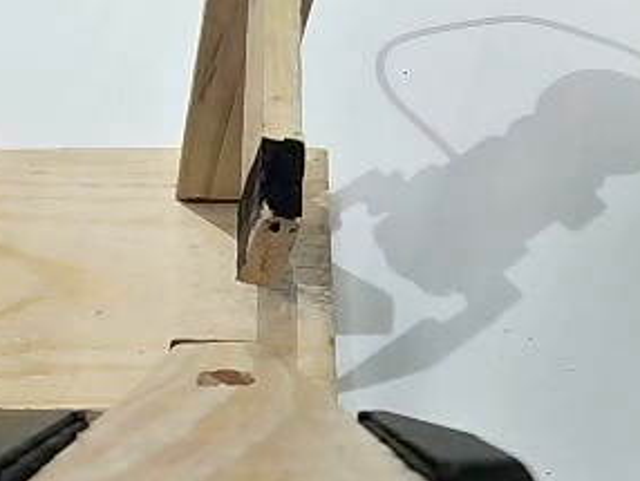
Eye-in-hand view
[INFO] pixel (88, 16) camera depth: 405 mm.
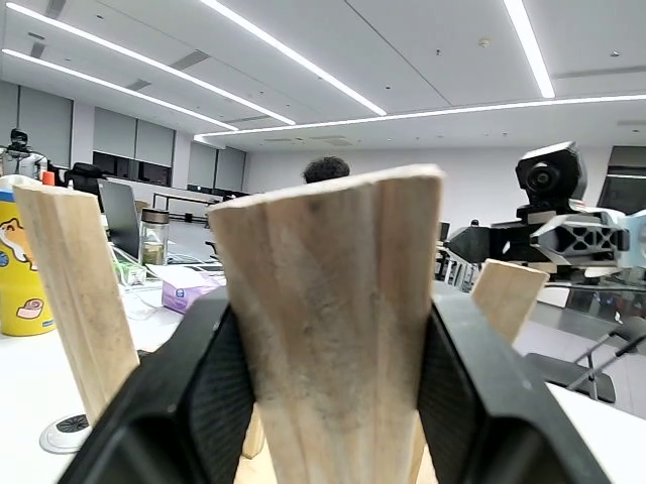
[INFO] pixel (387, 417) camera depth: 76 mm.
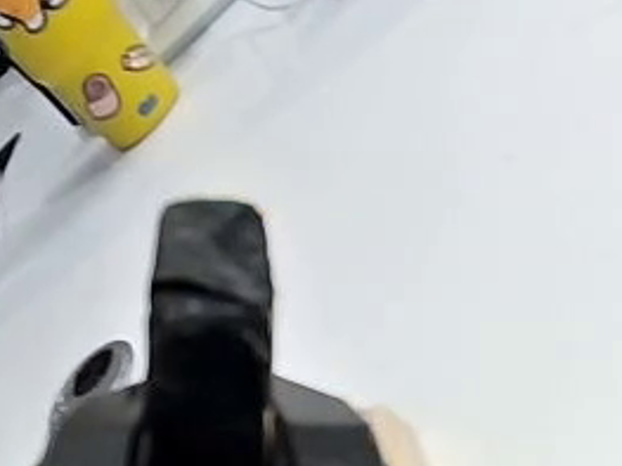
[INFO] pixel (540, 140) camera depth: 253 mm.
